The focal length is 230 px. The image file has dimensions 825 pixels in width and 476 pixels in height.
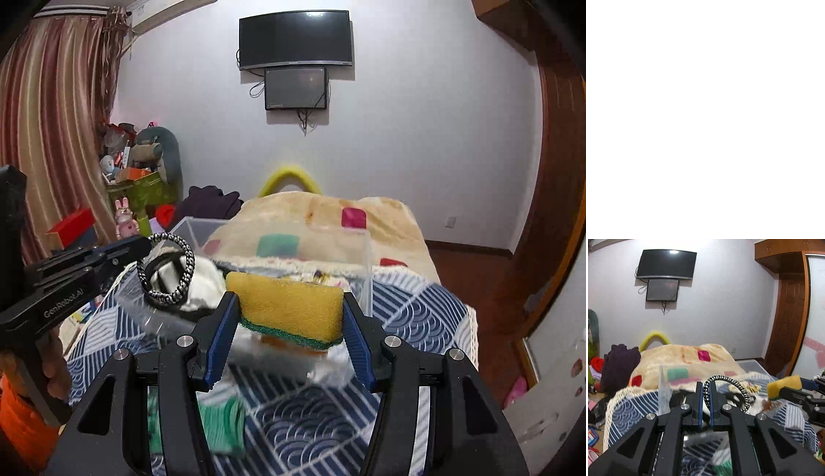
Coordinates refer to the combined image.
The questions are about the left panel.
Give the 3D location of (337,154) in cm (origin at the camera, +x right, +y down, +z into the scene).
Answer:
(33.6, -59.2, 140.4)

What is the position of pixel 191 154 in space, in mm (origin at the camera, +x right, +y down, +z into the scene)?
(-762, -706, 1598)

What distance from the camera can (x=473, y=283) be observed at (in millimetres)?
1224

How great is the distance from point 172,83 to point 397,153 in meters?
1.766

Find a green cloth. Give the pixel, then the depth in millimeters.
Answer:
(223, 421), 146 millimeters

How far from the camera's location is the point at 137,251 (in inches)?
6.20

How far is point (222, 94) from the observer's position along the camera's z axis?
51.78 inches

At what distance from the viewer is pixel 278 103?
48.55 inches

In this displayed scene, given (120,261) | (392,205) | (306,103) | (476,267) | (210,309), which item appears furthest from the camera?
(476,267)

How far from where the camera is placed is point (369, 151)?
134.2 centimetres

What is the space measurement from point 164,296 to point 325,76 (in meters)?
1.436

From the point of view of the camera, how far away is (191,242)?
1.057 feet

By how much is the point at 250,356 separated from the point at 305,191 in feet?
4.851

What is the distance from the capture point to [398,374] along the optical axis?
5.7 centimetres

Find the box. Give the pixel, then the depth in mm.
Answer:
[366,270], 210 mm

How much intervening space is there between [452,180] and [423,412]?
1689mm

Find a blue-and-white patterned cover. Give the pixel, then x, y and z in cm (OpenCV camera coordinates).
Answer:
[413,310], at (14.3, 7.6, 21.8)

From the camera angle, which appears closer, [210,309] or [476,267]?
[210,309]

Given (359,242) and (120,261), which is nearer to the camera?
(120,261)

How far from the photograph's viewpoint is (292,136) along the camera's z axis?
1401 mm
